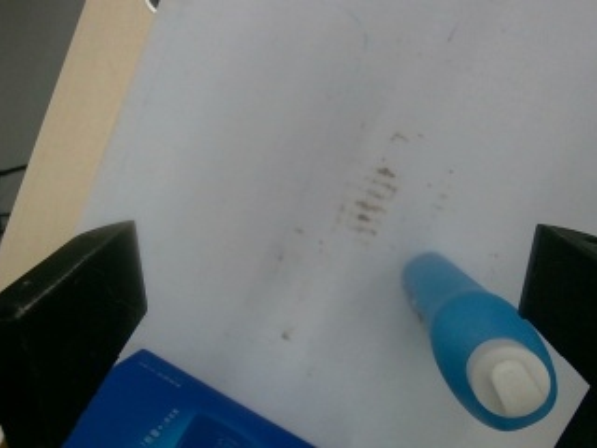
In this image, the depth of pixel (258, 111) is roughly 14.9 in.
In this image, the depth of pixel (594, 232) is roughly 13.4 in.
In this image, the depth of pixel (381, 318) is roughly 14.7 in.
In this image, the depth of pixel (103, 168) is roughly 16.0 in.
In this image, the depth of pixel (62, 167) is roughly 17.0 in.
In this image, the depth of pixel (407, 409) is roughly 14.7 in.
